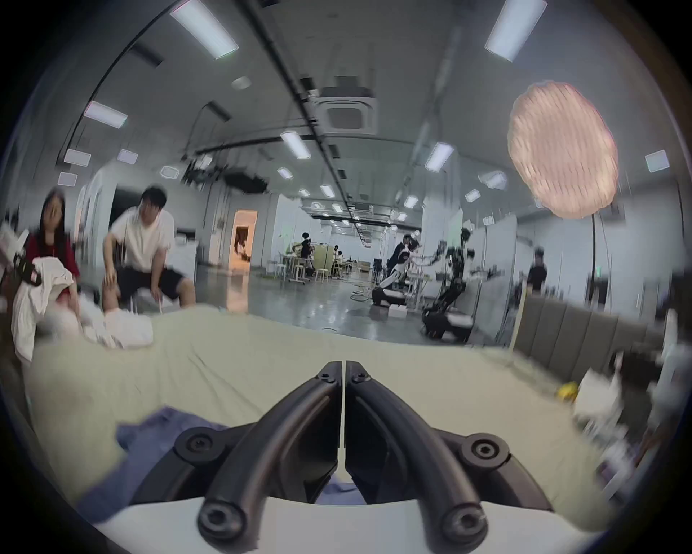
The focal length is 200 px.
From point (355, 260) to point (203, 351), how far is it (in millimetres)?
6438

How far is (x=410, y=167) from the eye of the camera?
18.375 feet

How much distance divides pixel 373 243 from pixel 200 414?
6863 mm

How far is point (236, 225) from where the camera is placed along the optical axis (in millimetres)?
6232

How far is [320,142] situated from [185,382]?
4937mm

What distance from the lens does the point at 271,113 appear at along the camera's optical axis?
3.289 metres

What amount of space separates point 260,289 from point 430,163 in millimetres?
4769

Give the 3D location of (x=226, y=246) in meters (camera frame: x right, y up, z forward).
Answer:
(-4.112, 1.089, 6.178)

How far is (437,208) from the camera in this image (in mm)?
5462

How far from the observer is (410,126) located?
3797mm

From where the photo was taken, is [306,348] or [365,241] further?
[365,241]

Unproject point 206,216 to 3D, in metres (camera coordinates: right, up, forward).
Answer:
(-4.810, 2.123, 5.759)

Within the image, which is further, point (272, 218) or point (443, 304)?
point (272, 218)

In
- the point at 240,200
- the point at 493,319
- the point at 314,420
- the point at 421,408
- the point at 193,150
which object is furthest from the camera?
the point at 240,200

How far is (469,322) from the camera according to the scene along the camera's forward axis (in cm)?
231.8

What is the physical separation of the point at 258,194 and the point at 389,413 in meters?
7.479

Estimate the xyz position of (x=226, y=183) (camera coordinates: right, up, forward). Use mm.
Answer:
(-4033, 3178, 5627)

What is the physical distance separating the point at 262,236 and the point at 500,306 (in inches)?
260.19

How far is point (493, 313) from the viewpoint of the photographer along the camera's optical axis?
7.994 ft

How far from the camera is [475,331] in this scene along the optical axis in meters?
2.865

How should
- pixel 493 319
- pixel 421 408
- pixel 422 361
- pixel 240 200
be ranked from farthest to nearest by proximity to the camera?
1. pixel 240 200
2. pixel 493 319
3. pixel 422 361
4. pixel 421 408

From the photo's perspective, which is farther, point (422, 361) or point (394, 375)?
point (422, 361)

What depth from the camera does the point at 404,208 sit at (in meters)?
6.800
